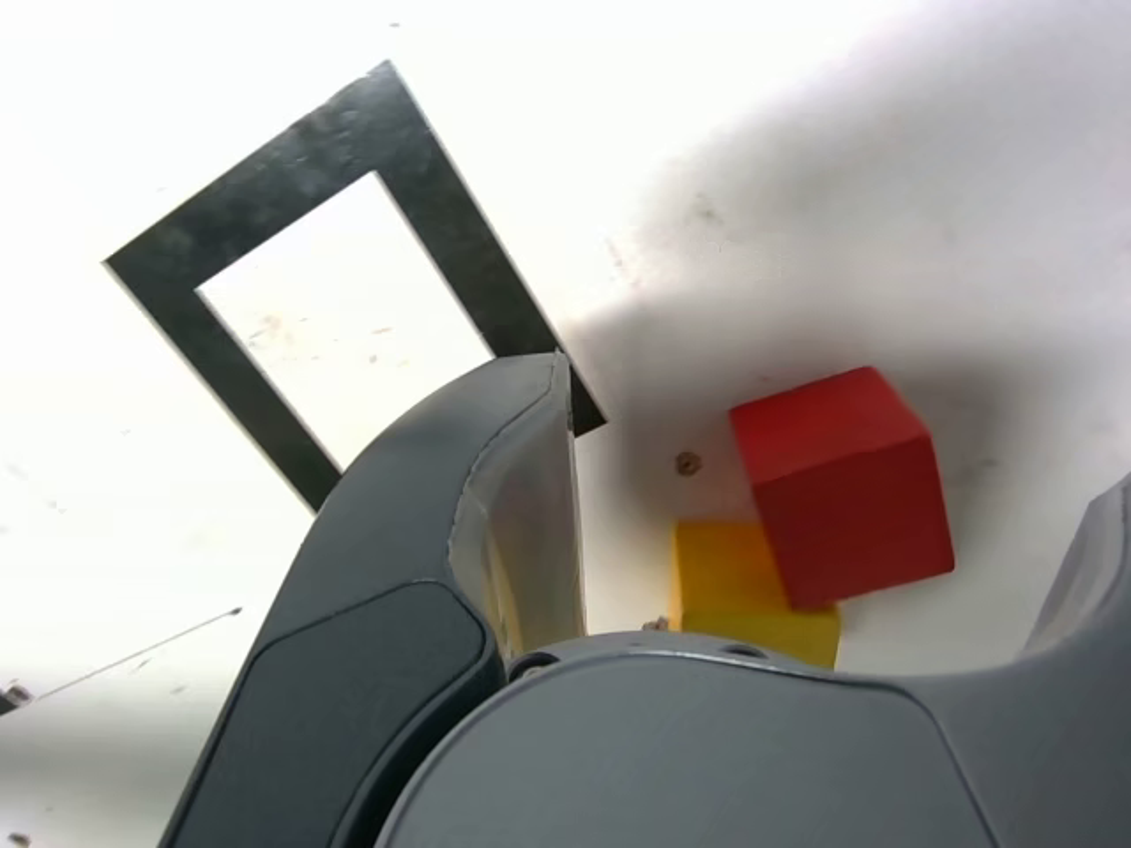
Q1. If this photo were mirrored horizontally, which would appear on the right, the red cube at (838, 458) or the thin black strip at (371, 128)?
A) the thin black strip
B) the red cube
A1. A

Q2. Which edge of the image, left or right, should be trimmed inward to remove the thin black strip while keeping the red cube at (838, 458)?
A) left
B) right
A2. A

